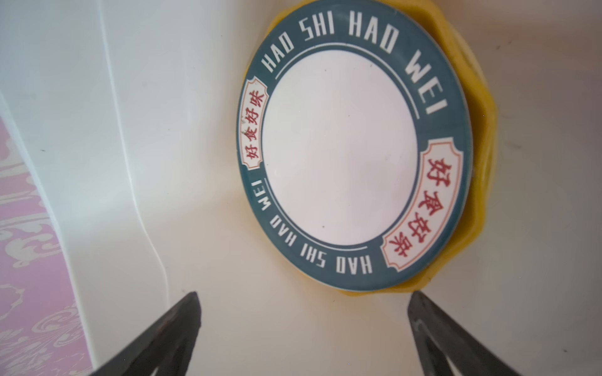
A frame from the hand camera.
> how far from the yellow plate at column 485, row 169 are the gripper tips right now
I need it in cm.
approx 10.1 cm
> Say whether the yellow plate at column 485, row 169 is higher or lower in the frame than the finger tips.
In the frame, the yellow plate at column 485, row 169 appears higher than the finger tips.
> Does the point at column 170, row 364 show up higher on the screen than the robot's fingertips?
No.
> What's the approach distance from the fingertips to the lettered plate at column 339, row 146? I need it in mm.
Around 80 mm forward.
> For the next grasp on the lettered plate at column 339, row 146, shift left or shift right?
Should be right.
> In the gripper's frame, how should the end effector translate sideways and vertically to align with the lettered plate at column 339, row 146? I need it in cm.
It's 2.7 cm right and 4.3 cm up in the gripper's frame.
